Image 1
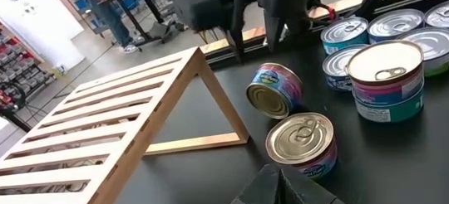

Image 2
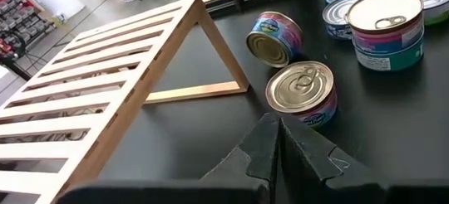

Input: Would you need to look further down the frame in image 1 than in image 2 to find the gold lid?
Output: yes
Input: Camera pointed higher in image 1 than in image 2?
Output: yes
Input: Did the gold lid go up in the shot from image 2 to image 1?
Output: no
